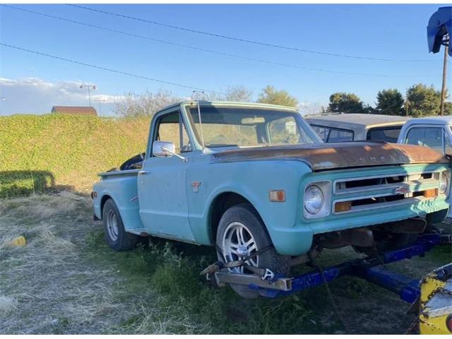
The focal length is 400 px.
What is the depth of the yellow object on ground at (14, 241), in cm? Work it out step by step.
Edge pixels: (5, 243), (26, 242)
True span ~ 37.0 cm
Span in pixels = sqrt((26 - 5)**2 + (243 - 242)**2) = 21 px
Depth = focal length * true span / span in pixels = 400 * 37.0 / 21 = 704.8 cm
